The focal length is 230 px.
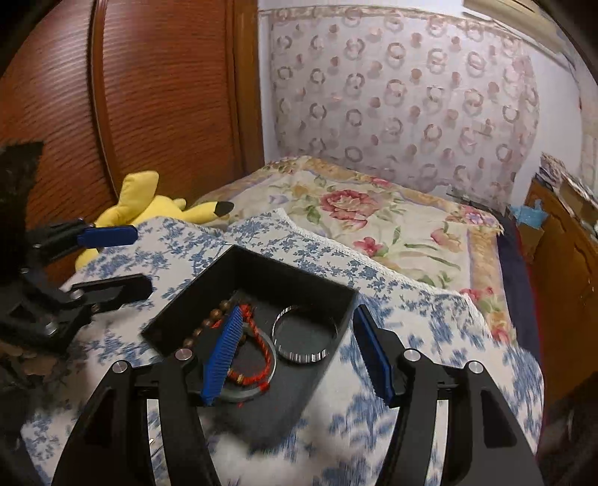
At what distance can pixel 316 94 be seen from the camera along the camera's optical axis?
1.62 metres

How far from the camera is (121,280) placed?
0.10 metres

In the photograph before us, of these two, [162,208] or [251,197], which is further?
[251,197]

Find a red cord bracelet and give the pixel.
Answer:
(258, 337)

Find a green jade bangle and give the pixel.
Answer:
(243, 394)

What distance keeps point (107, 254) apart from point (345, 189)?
3.373 feet

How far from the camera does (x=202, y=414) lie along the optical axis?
145 millimetres

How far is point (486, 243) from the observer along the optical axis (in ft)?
2.44

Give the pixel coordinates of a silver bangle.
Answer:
(303, 337)

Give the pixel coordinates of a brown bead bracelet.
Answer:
(209, 322)

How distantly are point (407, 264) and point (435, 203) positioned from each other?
21.56 inches

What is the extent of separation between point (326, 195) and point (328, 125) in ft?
3.58

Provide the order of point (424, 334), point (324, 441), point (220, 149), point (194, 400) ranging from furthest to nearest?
point (220, 149), point (424, 334), point (324, 441), point (194, 400)

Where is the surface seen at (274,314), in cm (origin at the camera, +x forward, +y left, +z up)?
(22.6, 2.4, -6.3)

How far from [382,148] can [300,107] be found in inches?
31.62

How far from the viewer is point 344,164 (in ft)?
6.27

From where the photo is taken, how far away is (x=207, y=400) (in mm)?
63

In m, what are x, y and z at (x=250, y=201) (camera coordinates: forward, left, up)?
(0.928, 0.198, 0.210)

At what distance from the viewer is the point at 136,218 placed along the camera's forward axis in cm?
53.7

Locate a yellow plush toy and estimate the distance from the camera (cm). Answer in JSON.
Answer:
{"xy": [150, 201], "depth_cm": 56.3}

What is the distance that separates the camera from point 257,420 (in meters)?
0.14

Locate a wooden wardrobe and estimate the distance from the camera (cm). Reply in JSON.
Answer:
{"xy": [131, 93], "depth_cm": 52.4}

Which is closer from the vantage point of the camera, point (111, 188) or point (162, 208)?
point (162, 208)
